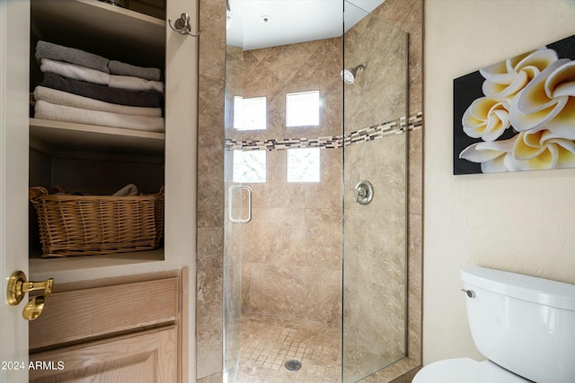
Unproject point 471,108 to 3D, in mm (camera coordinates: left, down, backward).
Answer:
(-966, -439, -1301)

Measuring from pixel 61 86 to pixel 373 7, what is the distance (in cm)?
193

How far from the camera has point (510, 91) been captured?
115 centimetres

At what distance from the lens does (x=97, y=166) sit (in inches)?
47.4

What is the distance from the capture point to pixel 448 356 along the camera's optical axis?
1401 mm

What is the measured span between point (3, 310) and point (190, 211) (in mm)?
466

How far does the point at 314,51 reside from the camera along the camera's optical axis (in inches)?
95.1

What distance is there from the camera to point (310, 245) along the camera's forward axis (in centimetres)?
244

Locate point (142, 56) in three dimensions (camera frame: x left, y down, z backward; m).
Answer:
(0.62, -0.58, -1.06)

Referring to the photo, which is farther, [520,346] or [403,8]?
[403,8]

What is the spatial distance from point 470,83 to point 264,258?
83.9 inches

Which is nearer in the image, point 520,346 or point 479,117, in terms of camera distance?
point 520,346

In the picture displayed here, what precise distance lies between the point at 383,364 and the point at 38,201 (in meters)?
1.87

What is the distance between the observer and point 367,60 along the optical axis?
1.56m

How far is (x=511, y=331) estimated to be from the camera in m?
1.00

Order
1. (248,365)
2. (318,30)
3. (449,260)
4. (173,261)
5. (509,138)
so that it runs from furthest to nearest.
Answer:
(318,30) → (248,365) → (449,260) → (509,138) → (173,261)

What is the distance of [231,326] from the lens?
117 centimetres

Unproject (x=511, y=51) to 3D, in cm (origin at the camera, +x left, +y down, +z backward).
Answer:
(-107, -67, -118)

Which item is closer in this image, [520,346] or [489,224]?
[520,346]

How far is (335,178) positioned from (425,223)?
98 centimetres

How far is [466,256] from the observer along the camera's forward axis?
1.35m

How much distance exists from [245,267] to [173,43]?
218 cm

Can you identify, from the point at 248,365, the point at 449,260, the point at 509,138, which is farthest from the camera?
the point at 248,365
